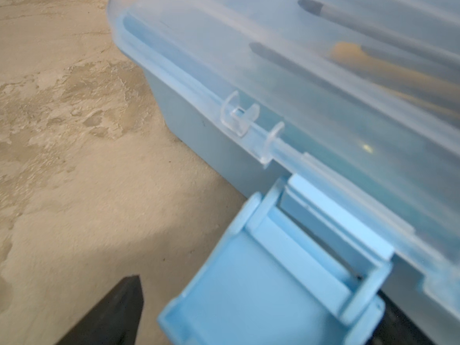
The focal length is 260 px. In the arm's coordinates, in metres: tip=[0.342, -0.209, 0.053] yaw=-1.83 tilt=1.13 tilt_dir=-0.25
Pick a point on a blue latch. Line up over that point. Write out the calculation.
Blue latch: at (271, 306)
Where the gripper would land: (243, 294)
Error right in the picture ≈ 0.008 m
Error up in the picture ≈ -0.006 m
Picture right, in the arm's axes = (cos(yaw), sin(yaw)) = (cos(-1.83), sin(-1.83)) = (-0.256, -0.967)
Picture up, in the arm's axes = (-sin(yaw), cos(yaw)) = (0.967, -0.256)
Move = error right × picture right + error up × picture up = 0.008 × (-0.256, -0.967) + (-0.006) × (0.967, -0.256) = (-0.008, -0.006) m
Target = tip + move = (0.342, -0.209) + (-0.008, -0.006) = (0.334, -0.215) m
Length of the move = √((-0.008)² + (-0.006)²) = 0.010 m
Lined up to begin with (within 0.02 m)? 0.010 < 0.02, so yes
